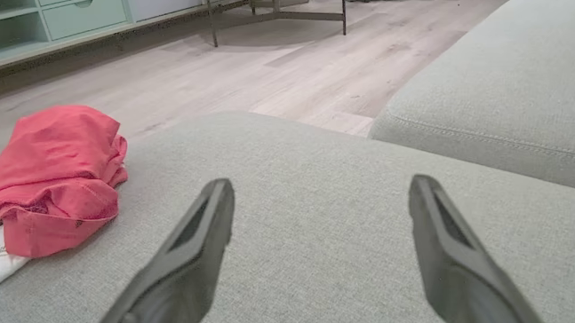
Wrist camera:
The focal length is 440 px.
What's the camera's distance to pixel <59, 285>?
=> The camera is 364 mm from pixel <59, 285>.
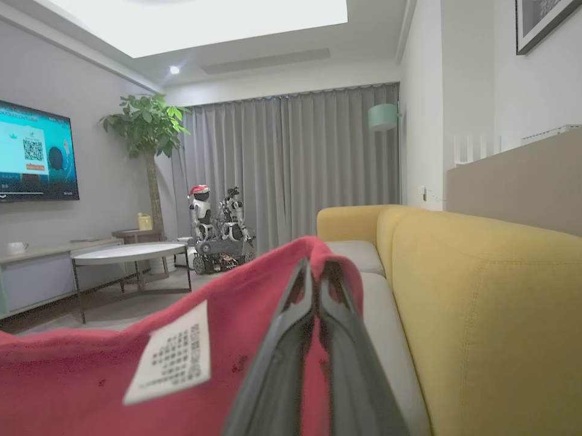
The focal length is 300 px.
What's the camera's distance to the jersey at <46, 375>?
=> The camera is 131 mm from the jersey at <46, 375>.
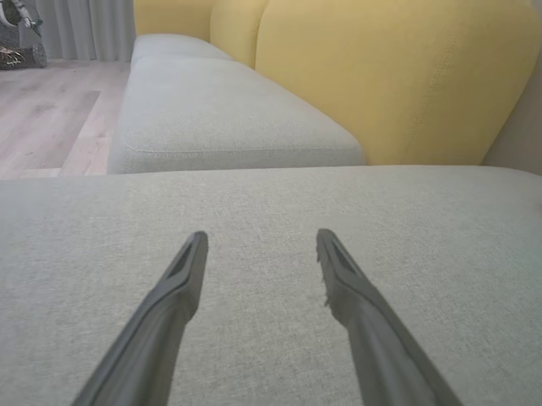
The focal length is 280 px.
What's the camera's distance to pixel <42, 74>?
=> The camera is 2202 mm from pixel <42, 74>.
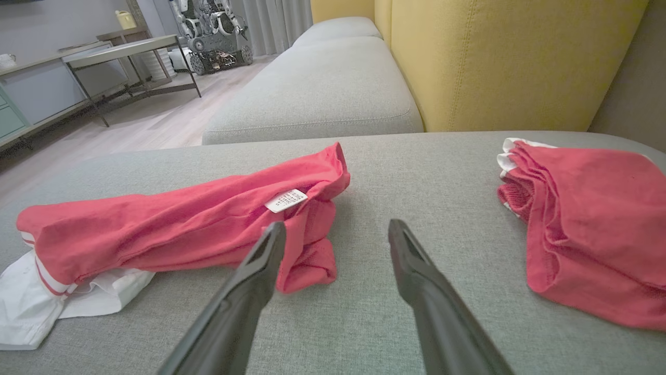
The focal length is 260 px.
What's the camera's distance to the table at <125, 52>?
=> The camera is 1653 mm from the table at <125, 52>.
